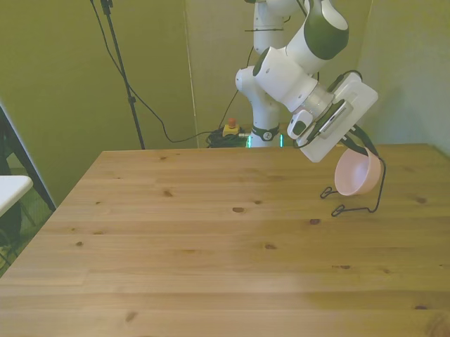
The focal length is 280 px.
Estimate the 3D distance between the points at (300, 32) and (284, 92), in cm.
13.0
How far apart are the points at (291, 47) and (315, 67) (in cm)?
6.8
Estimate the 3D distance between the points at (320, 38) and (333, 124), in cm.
18.1
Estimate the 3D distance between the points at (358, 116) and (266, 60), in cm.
23.5
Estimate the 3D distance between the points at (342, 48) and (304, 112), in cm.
14.5
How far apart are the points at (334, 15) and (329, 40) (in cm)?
5.0
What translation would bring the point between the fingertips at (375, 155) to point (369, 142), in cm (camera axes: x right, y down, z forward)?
-2.4, -2.9, -1.8
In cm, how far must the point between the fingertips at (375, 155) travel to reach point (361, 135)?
6.4
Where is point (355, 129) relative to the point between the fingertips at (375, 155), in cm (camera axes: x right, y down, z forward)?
-5.8, -5.7, -2.3
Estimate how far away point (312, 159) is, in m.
0.643
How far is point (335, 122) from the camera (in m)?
0.614
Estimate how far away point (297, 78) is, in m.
0.576
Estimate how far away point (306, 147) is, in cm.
63.6
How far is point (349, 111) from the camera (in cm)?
60.3
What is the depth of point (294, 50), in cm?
60.5
